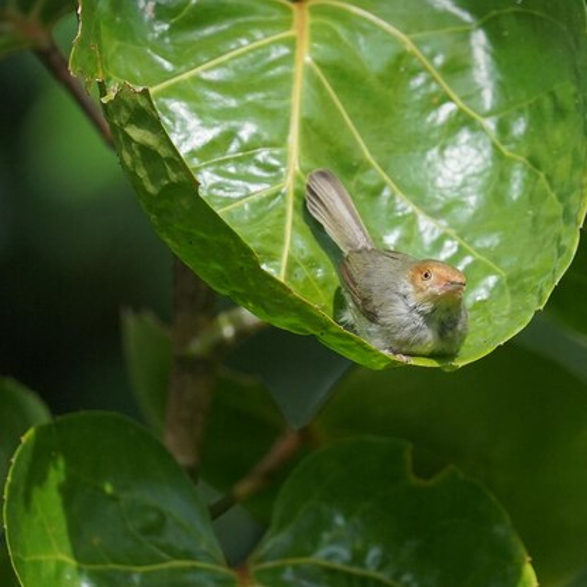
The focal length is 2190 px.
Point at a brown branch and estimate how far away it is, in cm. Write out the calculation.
Pixel: (189, 368)
Edge pixels: (186, 470), (189, 270)
Span in pixels = √((189 - 186)² + (470 - 270)²) = 200 px
Real span ≈ 8.2 cm
Distance = focal length · real span / span in pixels = 2190 · 8.2 / 200 = 89.8 cm
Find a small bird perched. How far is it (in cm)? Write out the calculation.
Pixel: (388, 282)
Edge pixels: (306, 179), (452, 354)
Span in pixels = √((452 - 306)² + (354 - 179)²) = 228 px
Real span ≈ 8.6 cm
Distance = focal length · real span / span in pixels = 2190 · 8.6 / 228 = 82.6 cm
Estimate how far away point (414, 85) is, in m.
0.838
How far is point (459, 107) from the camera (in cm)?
83.3
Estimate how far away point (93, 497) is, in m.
0.827
